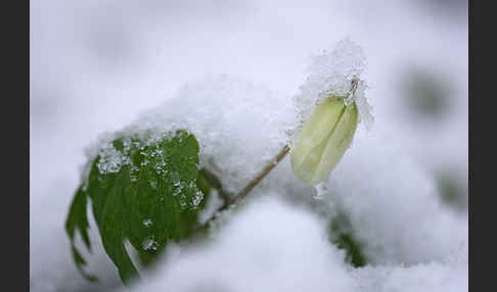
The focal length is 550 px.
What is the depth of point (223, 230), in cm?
9.6
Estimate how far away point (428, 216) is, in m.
0.108
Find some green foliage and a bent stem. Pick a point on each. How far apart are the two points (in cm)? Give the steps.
Green foliage: pixel (139, 198), depth ≈ 8.8 cm
Bent stem: pixel (244, 190), depth ≈ 9.6 cm
Gap across the image ≈ 1.7 cm
Depth gap = 9.6 − 8.8 = 0.8 cm
Total distance = √(gap across the image² + depth gap²) = √(1.7² + 0.8²) = 1.9 cm
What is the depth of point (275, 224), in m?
0.094
